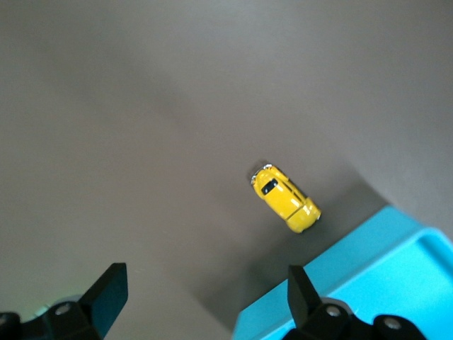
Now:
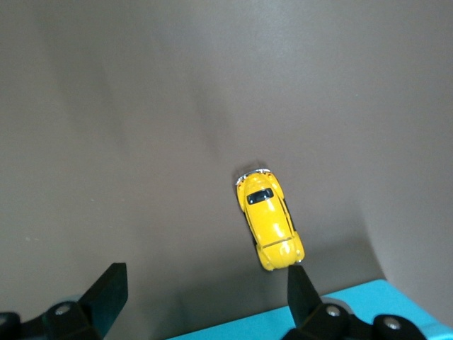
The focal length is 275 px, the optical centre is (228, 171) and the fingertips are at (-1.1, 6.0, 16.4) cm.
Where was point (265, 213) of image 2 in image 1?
[278, 196]
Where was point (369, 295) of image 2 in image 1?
[380, 223]
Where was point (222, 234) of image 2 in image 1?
[257, 220]
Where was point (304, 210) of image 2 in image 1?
[307, 179]
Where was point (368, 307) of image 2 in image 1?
[381, 236]
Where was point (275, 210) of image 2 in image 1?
[284, 190]
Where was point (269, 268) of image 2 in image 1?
[299, 231]
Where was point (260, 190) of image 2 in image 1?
[268, 181]
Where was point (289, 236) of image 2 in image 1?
[302, 204]
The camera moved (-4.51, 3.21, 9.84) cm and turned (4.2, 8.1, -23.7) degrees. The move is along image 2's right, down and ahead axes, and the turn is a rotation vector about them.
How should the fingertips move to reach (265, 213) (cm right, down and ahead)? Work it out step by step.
Match in image 1: (278, 196)
Lens distortion: small
With the camera's turn undone = (278, 196) rotated by (-4.2, -8.1, 23.7) degrees = (222, 226)
Parallax in x = 222 - 265 = -43 px
Pixels from centre = 222 - 228 = -6 px
Depth = (focal length * move right - pixels from centre * move ahead) / parallax = (275 * (-4.51) - (-6) * 9.84) / (-43) = (-1240.25 - (-59.04)) / (-43) = -1181.21 / (-43) = 27.5 cm
Right of the camera = (x - centre x) * depth / focal length = (265 - 228) * 27.5 / 275 = 3.7 cm
Down from the camera = (y - centre y) * depth / focal length = (213 - 171) * 27.5 / 275 = 4.2 cm
Offset = (right, down, depth) - fingertips = (3.7, 4.2, 27.5) - (-1.1, 6.0, 16.4) = (4.8, -1.8, 11.1) cm
Would closing now pinch that exact spot? no
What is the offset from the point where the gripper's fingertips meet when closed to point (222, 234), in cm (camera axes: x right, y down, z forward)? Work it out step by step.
Match in image 1: (257, 220)
Lens distortion: small
With the camera's turn undone = (257, 220) rotated by (-4.2, -8.1, 23.7) degrees = (193, 240)
Parallax in x = 193 - 222 = -29 px
Pixels from centre = 193 - 228 = -35 px
Depth = (focal length * move right - pixels from centre * move ahead) / parallax = (275 * (-4.51) - (-35) * 9.84) / (-29) = (-1240.25 - (-344.4)) / (-29) = -895.85 / (-29) = 30.9 cm
Right of the camera = (x - centre x) * depth / focal length = (222 - 228) * 30.9 / 275 = -0.7 cm
Down from the camera = (y - centre y) * depth / focal length = (234 - 171) * 30.9 / 275 = 7.1 cm
Offset = (right, down, depth) - fingertips = (-0.7, 7.1, 30.9) - (-1.1, 6.0, 16.4) = (0.4, 1.1, 14.5) cm
Would closing now pinch that exact spot? no
